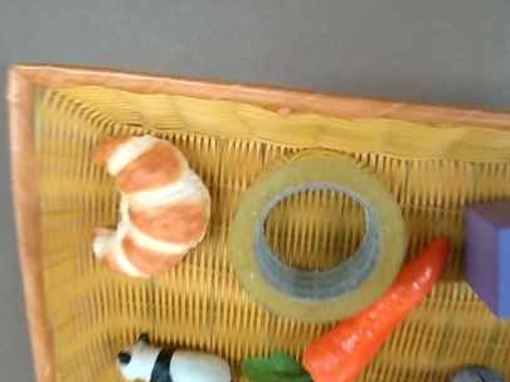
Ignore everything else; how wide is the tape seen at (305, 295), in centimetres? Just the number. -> 11
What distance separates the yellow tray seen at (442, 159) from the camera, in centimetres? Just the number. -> 34
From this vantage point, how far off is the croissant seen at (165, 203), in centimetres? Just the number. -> 31
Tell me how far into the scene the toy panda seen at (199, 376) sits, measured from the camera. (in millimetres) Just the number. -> 367
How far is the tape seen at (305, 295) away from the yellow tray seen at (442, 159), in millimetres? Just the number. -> 134
